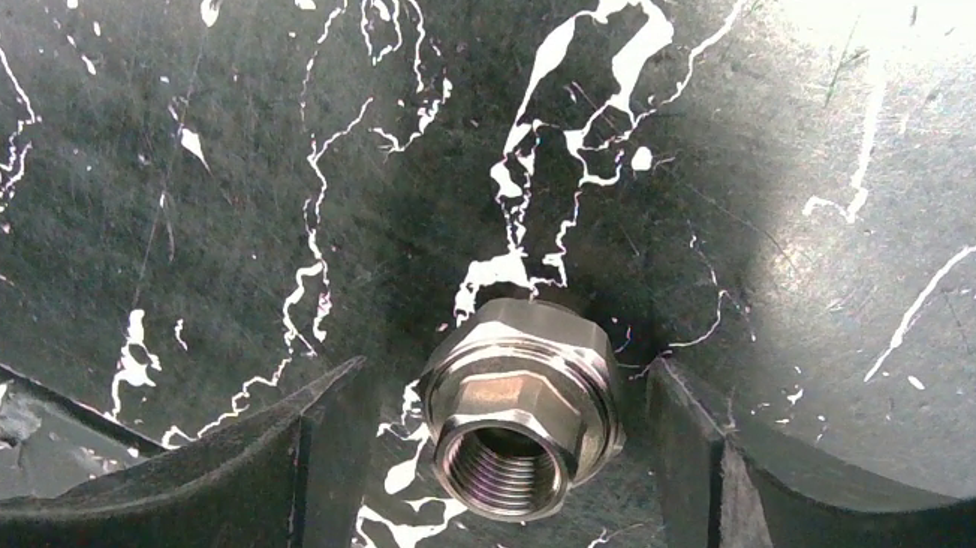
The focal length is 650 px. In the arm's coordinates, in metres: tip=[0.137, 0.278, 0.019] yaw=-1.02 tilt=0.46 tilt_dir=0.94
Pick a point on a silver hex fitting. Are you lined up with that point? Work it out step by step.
Silver hex fitting: at (518, 381)
Spot straight below the gripper: (510, 374)
Gap right in the picture ~ 0.006 m
Gap up in the picture ~ 0.012 m
Picture right, in the arm's axes = (cos(yaw), sin(yaw)) = (cos(-1.02), sin(-1.02)) = (0.523, -0.852)
Picture up, in the arm's axes = (-sin(yaw), cos(yaw)) = (0.852, 0.523)
Move = gap right * picture right + gap up * picture up = 0.006 * (0.523, -0.852) + 0.012 * (0.852, 0.523) = (0.013, 0.001) m
Goal = tip + move = (0.137, 0.278) + (0.013, 0.001) = (0.150, 0.279) m
Length of the move = sqrt(0.013**2 + 0.001**2) = 0.013 m
Lined up (within 0.02 m)? 0.013 < 0.02, so yes
